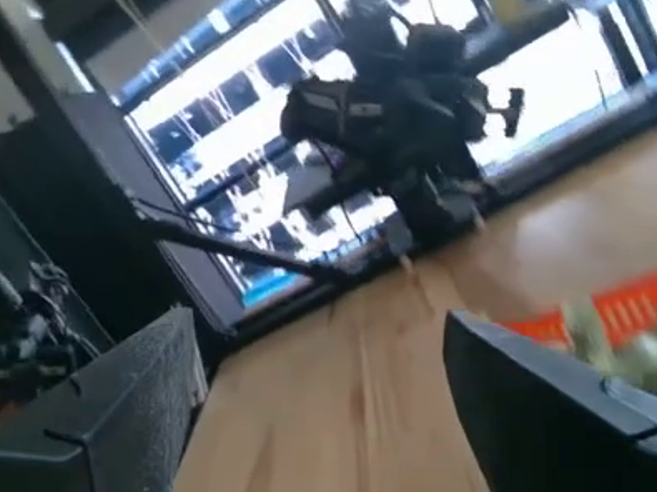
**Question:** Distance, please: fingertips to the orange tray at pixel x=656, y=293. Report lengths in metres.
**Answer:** 0.316

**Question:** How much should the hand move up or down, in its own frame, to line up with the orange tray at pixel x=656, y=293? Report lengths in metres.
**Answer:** 0.093 down

